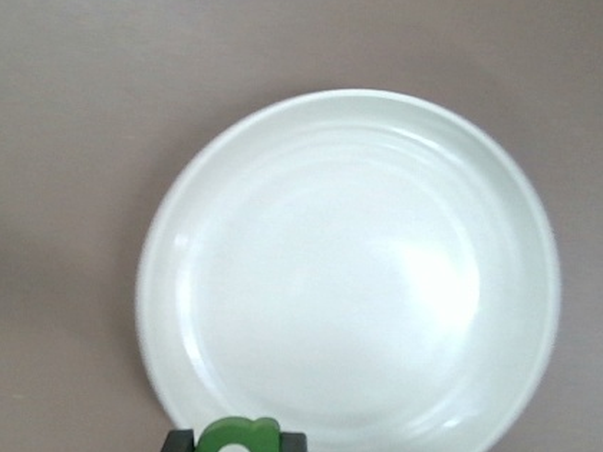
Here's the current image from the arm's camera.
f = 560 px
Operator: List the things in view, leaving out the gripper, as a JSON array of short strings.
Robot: ["white plate", "green curved object", "grey-brown surface"]
Operator: What's the z-distance of the beige plate located at (388, 279) from the camera? Answer in cm. Return JSON.
Robot: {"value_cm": 28.1}
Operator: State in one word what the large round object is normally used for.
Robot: Eating
Operator: Could you work out the distance between pixel (269, 112) and pixel (361, 236)? Answer in cm. Return JSON.
Robot: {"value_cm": 7.6}
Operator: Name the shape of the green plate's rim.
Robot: Round, but the plate is white, not green.
